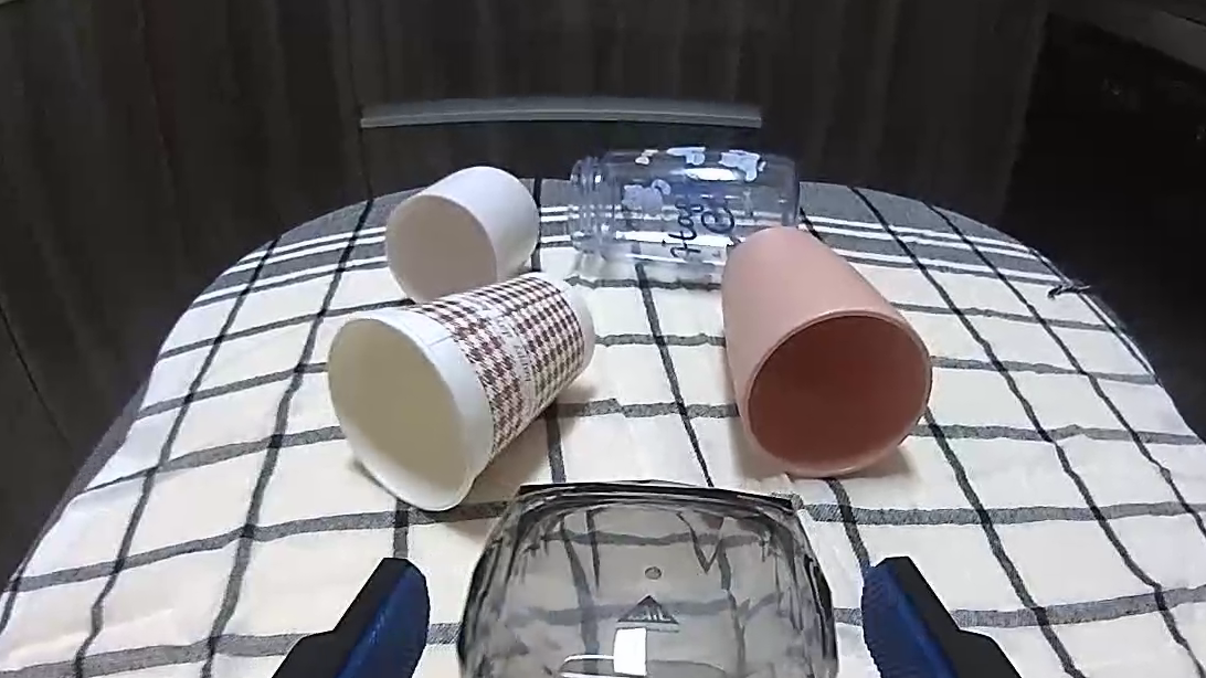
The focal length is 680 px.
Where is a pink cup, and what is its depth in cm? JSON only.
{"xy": [818, 357], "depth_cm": 27.6}
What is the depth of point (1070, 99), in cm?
72.5
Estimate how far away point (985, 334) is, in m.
0.354
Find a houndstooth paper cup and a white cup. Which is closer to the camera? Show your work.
Houndstooth paper cup: pixel (454, 390), depth ≈ 20.8 cm
White cup: pixel (459, 230), depth ≈ 31.7 cm
Depths: 20.8 < 31.7
Closer to the camera: houndstooth paper cup
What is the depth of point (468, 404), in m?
0.212
